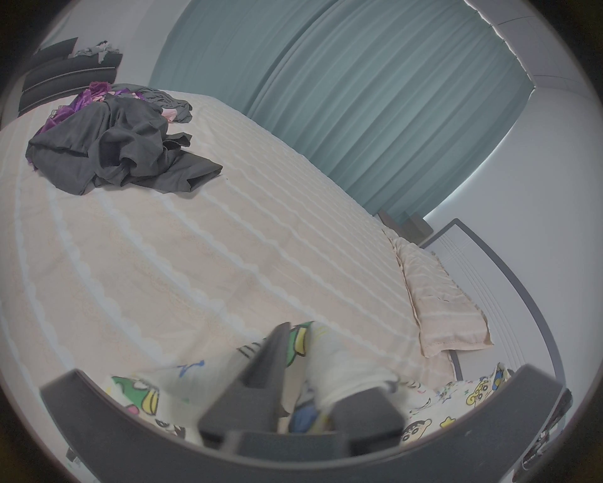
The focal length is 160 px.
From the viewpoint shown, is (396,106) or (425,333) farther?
(396,106)

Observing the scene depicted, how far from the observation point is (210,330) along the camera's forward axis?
140mm

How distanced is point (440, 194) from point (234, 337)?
1.710m

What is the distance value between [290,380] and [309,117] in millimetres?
1427

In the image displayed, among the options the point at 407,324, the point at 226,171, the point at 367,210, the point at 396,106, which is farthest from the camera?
the point at 367,210

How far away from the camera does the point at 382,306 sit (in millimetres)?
380

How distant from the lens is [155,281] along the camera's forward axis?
0.139 metres

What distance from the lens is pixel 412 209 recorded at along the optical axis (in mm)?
1313

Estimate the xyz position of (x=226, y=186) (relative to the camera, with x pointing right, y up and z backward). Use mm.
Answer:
(-158, 117, -317)

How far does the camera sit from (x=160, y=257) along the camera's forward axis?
0.158 metres

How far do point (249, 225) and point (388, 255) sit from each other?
0.635 metres

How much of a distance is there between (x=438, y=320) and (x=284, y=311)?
54.4 centimetres

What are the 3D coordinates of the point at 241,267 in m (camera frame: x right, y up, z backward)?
(-0.084, -0.037, -0.223)

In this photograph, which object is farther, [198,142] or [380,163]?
[380,163]

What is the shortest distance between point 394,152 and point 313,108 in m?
0.698

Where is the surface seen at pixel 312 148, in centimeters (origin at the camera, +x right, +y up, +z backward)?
(9.3, 73.5, -117.9)

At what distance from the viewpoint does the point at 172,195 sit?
0.219 meters

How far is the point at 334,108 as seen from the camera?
980mm

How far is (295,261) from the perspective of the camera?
0.300 meters

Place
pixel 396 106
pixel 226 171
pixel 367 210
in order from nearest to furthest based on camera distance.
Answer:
1. pixel 226 171
2. pixel 396 106
3. pixel 367 210

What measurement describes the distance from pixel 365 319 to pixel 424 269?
0.544 metres

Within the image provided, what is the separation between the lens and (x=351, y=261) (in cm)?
43.2

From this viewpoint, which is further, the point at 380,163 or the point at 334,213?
the point at 380,163
